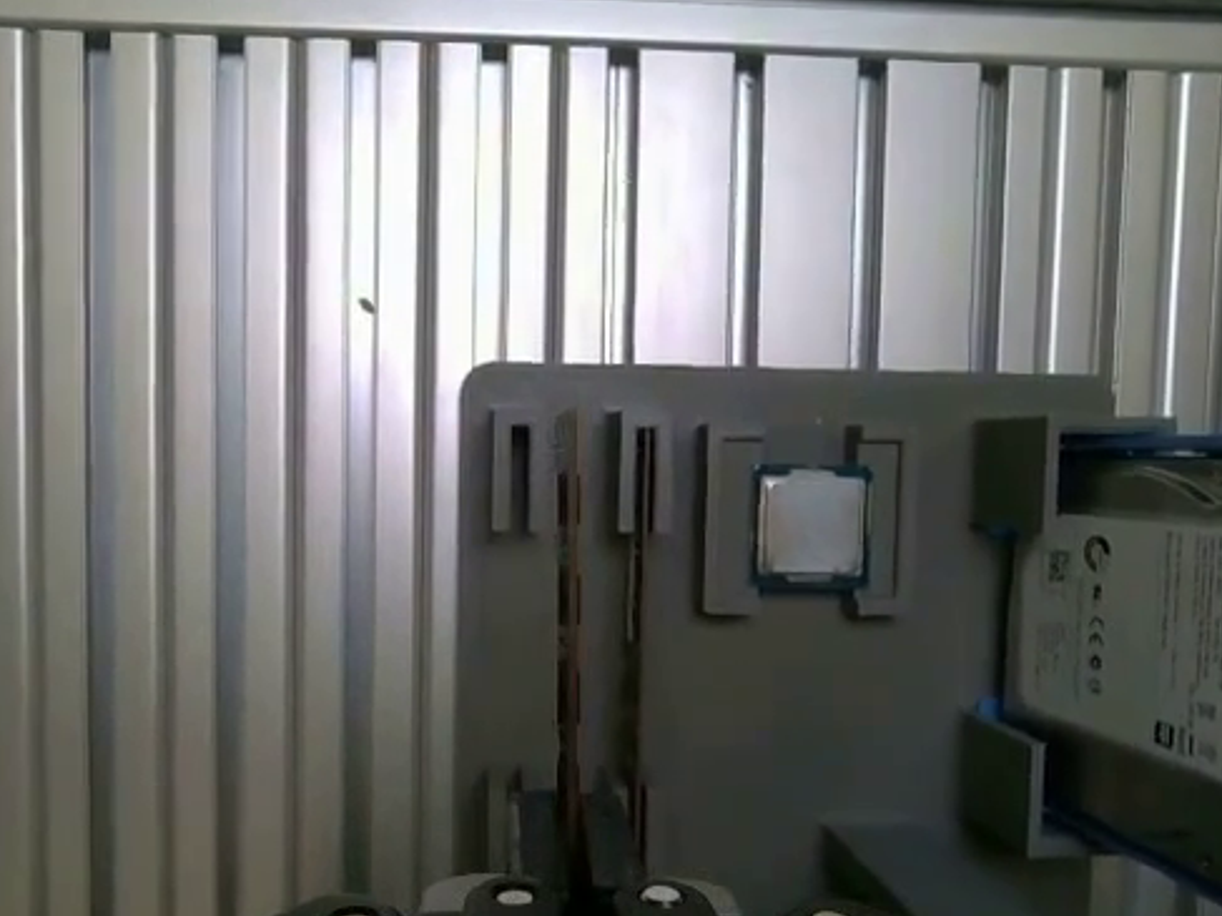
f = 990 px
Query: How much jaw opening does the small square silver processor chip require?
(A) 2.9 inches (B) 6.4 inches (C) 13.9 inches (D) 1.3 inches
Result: D
